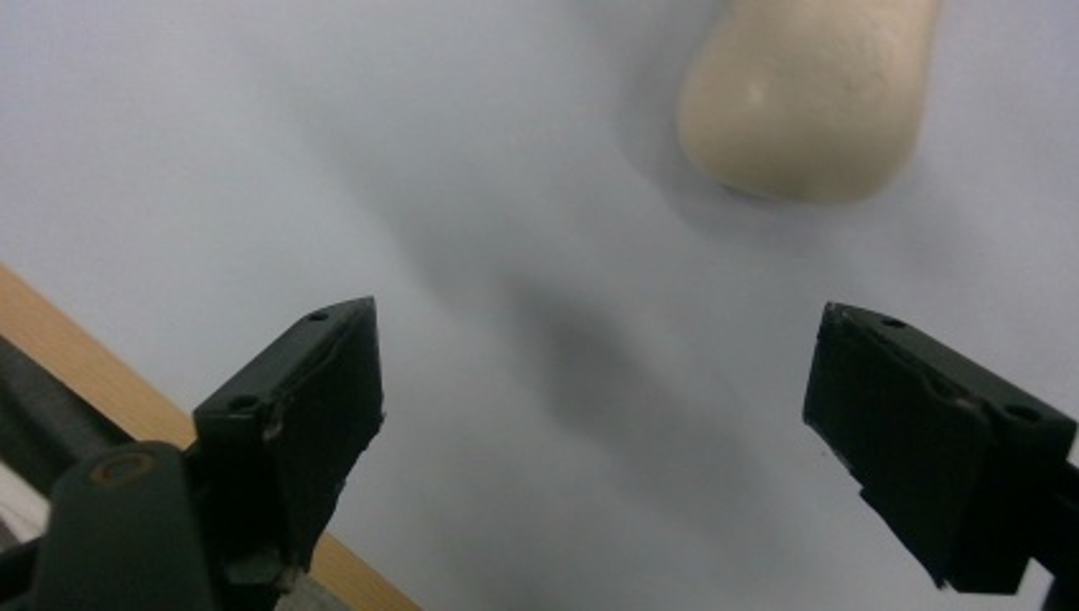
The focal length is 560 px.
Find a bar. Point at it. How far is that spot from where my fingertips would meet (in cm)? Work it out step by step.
Where the fingertips would meet: pixel (582, 337), depth ≈ 11.2 cm
Bar: pixel (805, 98), depth ≈ 10.5 cm
Forward = object depth - fingertip depth = 10.5 - 11.2 = -0.7 cm
Right of the fingertips ≈ 4.2 cm
Down from the fingertips ≈ -4.6 cm
Distance = √(forward² + right² + down²) = √((-0.7)² + 4.2² + (-4.6)²) = 6.3 cm
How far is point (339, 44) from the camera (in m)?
0.130
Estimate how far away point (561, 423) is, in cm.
15.4
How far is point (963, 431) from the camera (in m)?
0.064
